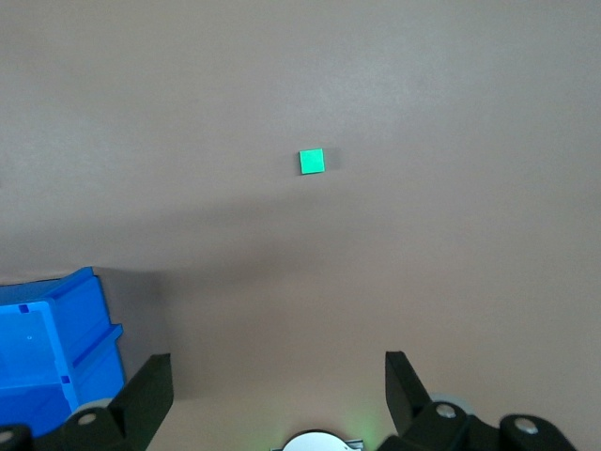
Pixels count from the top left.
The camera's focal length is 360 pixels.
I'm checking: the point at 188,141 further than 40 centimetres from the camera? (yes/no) yes
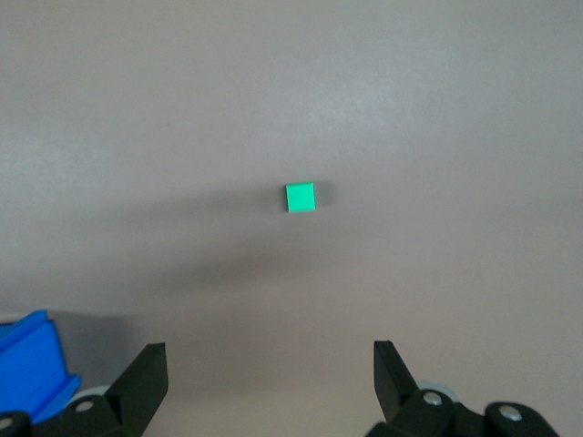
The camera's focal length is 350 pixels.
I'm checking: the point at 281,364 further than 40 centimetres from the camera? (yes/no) yes
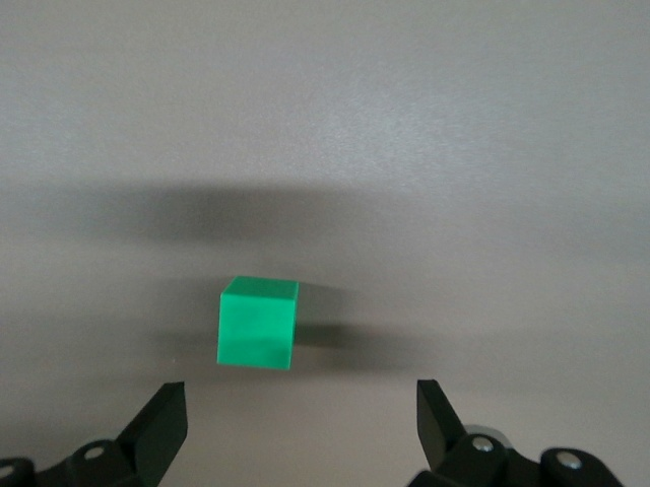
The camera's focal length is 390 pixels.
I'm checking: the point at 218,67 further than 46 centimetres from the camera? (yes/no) no
